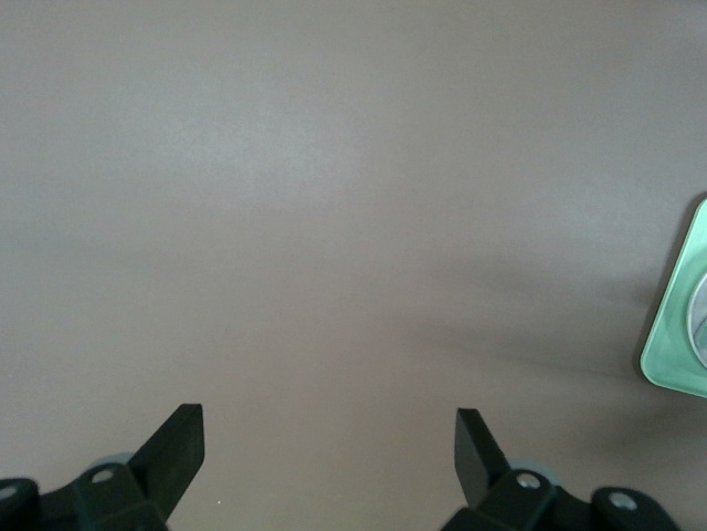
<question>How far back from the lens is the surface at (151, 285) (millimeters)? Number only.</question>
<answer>609</answer>
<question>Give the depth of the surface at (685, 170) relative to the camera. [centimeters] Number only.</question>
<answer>53.9</answer>
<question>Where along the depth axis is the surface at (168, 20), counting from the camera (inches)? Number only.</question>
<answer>21.8</answer>
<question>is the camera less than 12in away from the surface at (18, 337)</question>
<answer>no</answer>
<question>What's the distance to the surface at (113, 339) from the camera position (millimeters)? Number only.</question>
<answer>625</answer>
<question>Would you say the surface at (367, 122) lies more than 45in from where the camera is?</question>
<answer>no</answer>
